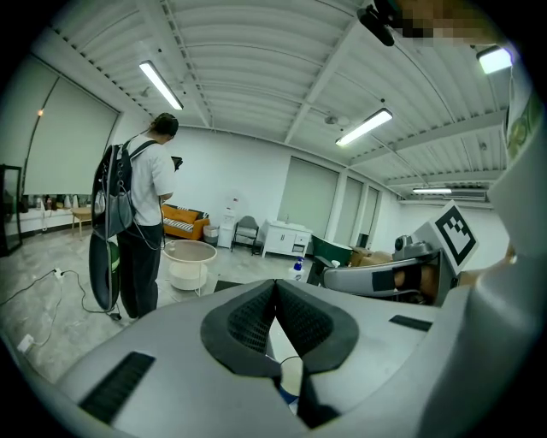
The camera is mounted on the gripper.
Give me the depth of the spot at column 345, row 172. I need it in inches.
Maybe 140.1 in.

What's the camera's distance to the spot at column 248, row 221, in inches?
The depth is 121.6 in.

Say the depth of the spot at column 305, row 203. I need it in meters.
I'd estimate 3.503 m.

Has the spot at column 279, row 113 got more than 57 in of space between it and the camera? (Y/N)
Y

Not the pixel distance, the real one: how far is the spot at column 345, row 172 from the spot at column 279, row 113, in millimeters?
That's roughly 2633 mm.

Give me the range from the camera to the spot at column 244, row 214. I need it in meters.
Estimated at 3.162 m.

